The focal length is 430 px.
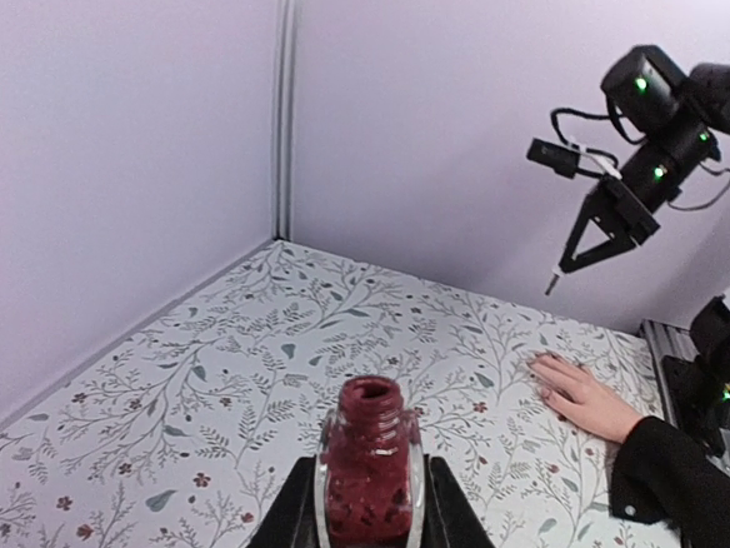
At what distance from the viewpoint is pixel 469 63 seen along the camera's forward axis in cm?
60.2

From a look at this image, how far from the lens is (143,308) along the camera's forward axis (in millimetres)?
570

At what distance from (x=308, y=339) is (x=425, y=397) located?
0.17m

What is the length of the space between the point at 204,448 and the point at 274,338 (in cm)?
19.6

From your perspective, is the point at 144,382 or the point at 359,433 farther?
the point at 144,382

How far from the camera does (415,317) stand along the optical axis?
2.063ft

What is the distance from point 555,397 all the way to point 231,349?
409 mm

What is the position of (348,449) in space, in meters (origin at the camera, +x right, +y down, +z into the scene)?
(-0.003, 0.033, 0.076)

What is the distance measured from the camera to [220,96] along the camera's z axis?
60.5cm

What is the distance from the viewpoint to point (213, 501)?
33.5cm

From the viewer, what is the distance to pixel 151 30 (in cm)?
44.1

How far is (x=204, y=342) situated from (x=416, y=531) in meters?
0.52

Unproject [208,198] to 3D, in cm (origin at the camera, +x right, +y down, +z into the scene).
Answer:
(-25.4, -12.1, 65.0)

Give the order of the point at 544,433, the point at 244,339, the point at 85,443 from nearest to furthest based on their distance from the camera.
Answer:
the point at 85,443 < the point at 544,433 < the point at 244,339

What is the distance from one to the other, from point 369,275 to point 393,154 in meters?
0.21

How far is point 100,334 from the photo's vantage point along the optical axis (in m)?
0.50

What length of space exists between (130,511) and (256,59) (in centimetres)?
67.8

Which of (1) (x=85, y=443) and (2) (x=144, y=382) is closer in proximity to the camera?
(1) (x=85, y=443)

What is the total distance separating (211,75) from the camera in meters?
0.57

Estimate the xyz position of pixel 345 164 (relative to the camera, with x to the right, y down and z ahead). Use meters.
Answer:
(-0.036, -0.199, 0.761)

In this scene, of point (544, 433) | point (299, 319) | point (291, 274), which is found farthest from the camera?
point (291, 274)

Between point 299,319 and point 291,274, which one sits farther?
point 291,274

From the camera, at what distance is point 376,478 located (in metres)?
0.07
